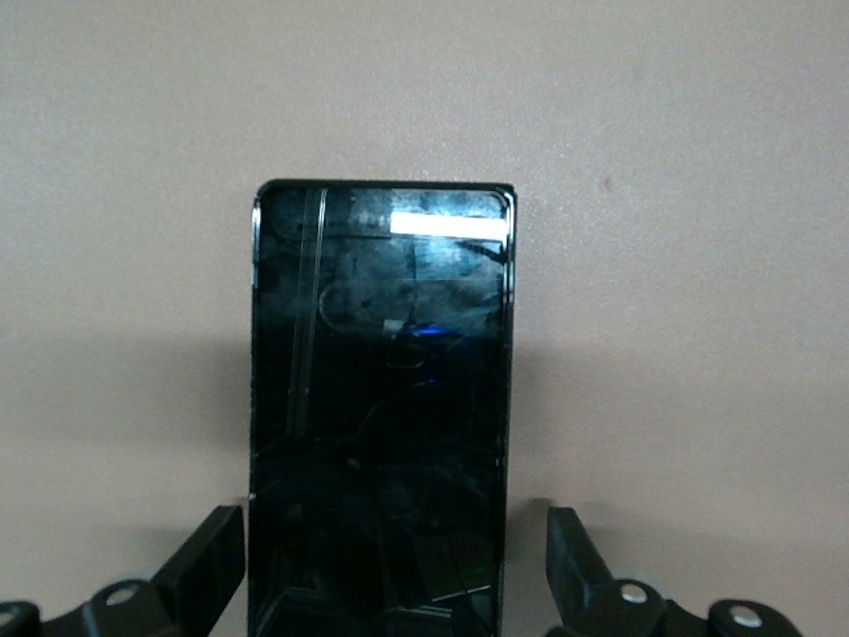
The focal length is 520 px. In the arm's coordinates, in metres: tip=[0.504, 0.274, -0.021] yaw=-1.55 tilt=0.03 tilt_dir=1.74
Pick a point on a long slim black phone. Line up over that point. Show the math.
Long slim black phone: pixel (384, 412)
Spot straight below the gripper: (396, 518)
Offset right in the image ≈ 0.000 m
Offset up in the image ≈ 0.041 m
Image right, in the arm's axes = (cos(yaw), sin(yaw)) = (cos(-1.55), sin(-1.55)) = (0.021, -1.000)
Image up, in the arm's axes = (-sin(yaw), cos(yaw)) = (1.000, 0.021)
Move = offset right · image right + offset up · image up = 0.000 · (0.021, -1.000) + 0.041 · (1.000, 0.021) = (0.041, 0.001) m
Target = tip + move = (0.504, 0.274) + (0.041, 0.001) = (0.545, 0.275) m
Distance to move = √(0.041² + 0.001²) = 0.041 m
Lined up before the move (within 0.02 m)? 0.041 ≥ 0.02, so no
